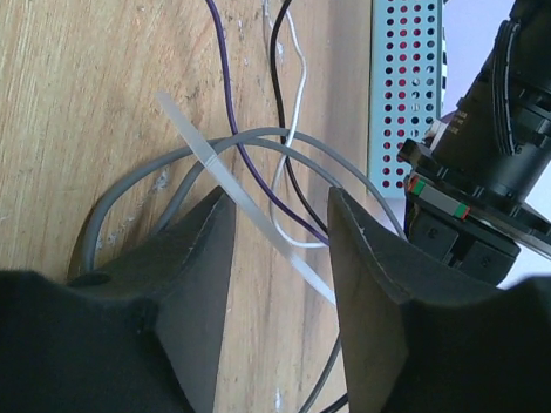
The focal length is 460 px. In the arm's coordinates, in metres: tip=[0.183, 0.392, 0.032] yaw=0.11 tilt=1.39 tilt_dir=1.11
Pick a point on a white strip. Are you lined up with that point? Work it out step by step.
White strip: pixel (165, 99)
Going straight down, the gripper lands at: (202, 197)
Error right in the picture ≈ -0.028 m
Error up in the picture ≈ 0.029 m
Picture right, in the arm's axes = (cos(yaw), sin(yaw)) = (cos(0.11), sin(0.11)) = (0.994, 0.110)
Picture up, in the arm's axes = (-sin(yaw), cos(yaw)) = (-0.110, 0.994)
Move = error right · picture right + error up · picture up = -0.028 · (0.994, 0.110) + 0.029 · (-0.110, 0.994) = (-0.031, 0.026) m
New position = tip + move = (0.183, 0.392) + (-0.031, 0.026) = (0.152, 0.418) m
Length of the move = √((-0.031)² + 0.026²) = 0.040 m
Lined up (within 0.02 m)? 0.040 ≥ 0.02, so no
